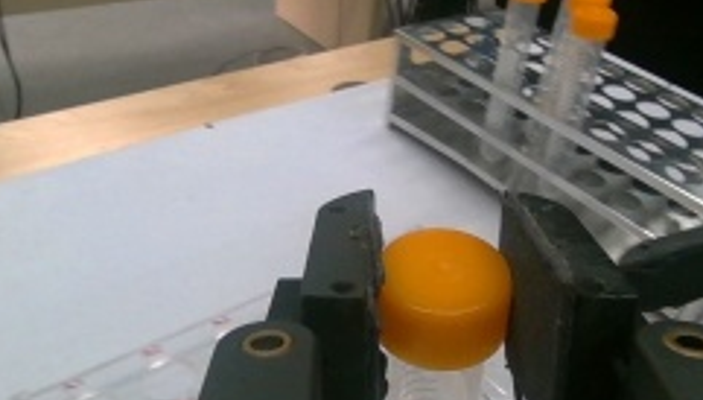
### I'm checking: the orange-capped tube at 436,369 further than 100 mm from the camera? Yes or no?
No

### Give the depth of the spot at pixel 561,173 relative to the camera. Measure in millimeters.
Approximately 352 mm

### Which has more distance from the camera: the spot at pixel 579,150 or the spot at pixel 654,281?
The spot at pixel 579,150

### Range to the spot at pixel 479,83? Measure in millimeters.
Approximately 379 mm

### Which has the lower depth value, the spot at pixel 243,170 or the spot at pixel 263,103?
The spot at pixel 243,170

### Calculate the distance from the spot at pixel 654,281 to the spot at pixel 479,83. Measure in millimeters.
Approximately 212 mm

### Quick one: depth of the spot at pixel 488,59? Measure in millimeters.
Approximately 398 mm

